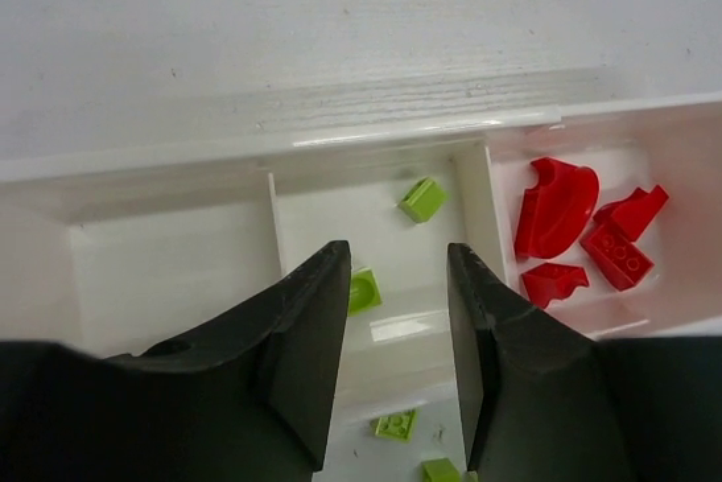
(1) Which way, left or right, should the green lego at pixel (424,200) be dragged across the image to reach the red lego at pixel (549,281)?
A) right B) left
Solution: A)
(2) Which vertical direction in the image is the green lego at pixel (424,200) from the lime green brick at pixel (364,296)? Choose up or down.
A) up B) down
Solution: A)
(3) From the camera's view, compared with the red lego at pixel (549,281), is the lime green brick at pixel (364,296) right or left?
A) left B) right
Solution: A)
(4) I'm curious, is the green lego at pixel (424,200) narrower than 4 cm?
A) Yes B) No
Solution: A)
